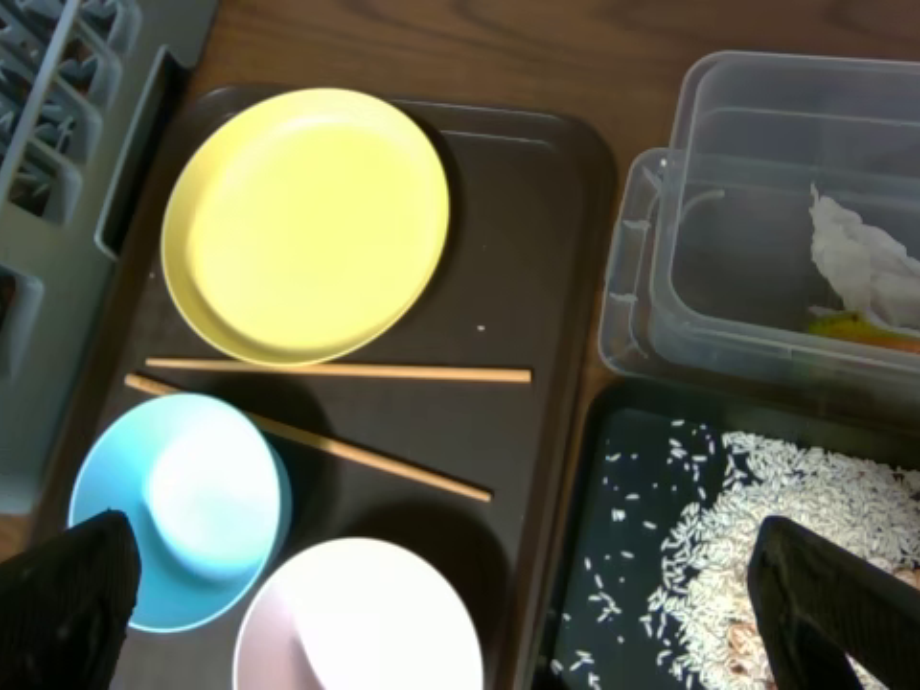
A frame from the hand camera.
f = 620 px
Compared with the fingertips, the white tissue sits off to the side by 23.0cm to the right.
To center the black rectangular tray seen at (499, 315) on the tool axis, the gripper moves 3.6cm to the right and 6.7cm down.
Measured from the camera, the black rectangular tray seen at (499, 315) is 36.7cm away.
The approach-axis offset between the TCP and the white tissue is 22.1cm.
